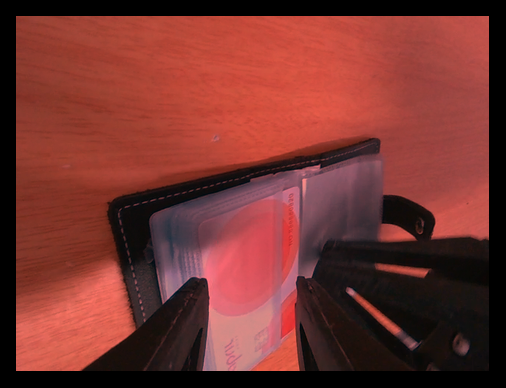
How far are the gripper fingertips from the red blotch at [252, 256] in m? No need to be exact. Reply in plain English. The gap is 0.03 m.
